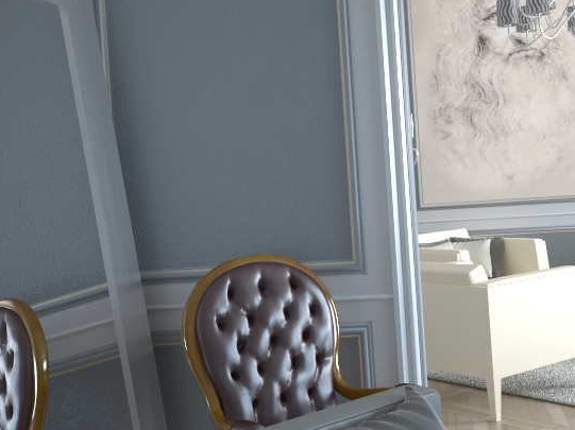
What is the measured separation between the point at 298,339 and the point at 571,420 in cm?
159

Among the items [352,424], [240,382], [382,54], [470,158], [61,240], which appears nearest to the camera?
[352,424]

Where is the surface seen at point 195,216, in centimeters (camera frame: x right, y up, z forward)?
(-29, 0, 301)

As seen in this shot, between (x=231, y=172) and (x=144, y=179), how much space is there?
0.93 ft

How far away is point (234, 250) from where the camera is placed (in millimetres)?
2997

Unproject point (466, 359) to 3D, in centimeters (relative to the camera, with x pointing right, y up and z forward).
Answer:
(75, -61, 397)

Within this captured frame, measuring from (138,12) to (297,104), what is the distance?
23.3 inches

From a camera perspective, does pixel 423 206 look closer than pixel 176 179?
No

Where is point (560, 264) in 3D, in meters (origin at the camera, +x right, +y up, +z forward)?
(1.87, -0.34, 6.38)

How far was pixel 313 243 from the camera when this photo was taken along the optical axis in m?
2.96

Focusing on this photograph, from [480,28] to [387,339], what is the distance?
396cm

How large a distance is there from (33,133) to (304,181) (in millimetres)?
896

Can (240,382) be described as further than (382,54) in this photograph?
No

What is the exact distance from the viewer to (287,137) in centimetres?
295

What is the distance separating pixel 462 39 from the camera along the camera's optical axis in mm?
6400

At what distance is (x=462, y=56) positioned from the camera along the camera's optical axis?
6405mm

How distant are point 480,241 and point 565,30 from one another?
1.63 m

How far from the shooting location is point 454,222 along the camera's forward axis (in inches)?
255

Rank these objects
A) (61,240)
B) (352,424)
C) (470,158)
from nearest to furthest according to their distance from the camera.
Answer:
(352,424)
(61,240)
(470,158)

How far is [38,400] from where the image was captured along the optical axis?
2182 mm

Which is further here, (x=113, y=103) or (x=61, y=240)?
(x=113, y=103)

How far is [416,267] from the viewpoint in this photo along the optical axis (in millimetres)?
3001

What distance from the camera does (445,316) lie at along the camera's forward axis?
13.3 ft
